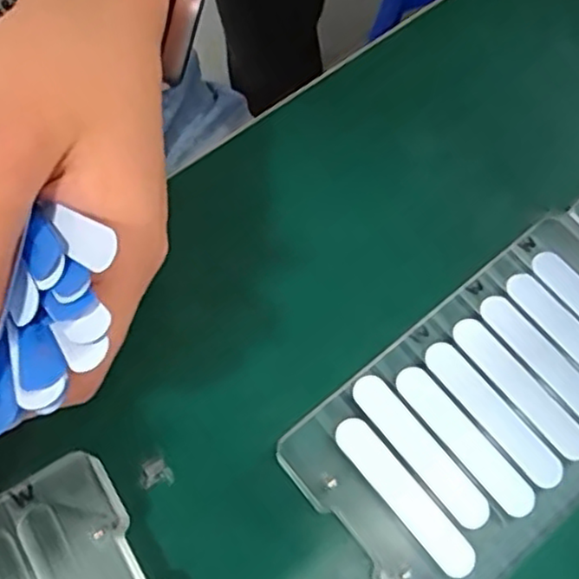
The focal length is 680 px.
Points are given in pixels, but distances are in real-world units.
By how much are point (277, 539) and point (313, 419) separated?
1.38 inches

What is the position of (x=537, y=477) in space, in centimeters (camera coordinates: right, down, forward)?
(7.0, 5.3, 19.2)

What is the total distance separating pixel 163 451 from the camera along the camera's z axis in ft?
0.672

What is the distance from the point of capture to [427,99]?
0.261m

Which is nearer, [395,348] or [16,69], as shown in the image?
[16,69]

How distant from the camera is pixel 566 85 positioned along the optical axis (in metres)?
0.263

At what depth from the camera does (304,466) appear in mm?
197

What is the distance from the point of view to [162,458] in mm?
204

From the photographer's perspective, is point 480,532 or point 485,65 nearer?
point 480,532

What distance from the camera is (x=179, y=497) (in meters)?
0.201

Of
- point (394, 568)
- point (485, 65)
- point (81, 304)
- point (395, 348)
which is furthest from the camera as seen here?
point (485, 65)

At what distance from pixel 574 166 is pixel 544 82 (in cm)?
4.0

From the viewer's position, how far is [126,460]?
0.671 ft

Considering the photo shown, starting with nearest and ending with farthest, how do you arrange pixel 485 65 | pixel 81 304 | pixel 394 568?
pixel 81 304 < pixel 394 568 < pixel 485 65

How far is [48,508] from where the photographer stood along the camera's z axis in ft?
0.615

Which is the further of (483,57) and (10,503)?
(483,57)

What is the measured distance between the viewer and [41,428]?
208 millimetres

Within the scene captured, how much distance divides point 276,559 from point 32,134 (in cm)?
13.0

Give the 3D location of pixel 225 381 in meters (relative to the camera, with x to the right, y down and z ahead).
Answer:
(-0.019, 0.028, 0.209)

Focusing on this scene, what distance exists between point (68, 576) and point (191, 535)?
3.4 cm

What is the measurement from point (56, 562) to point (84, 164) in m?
0.104

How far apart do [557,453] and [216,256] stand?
120 mm

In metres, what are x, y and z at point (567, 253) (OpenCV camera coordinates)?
(0.090, -0.012, 0.218)
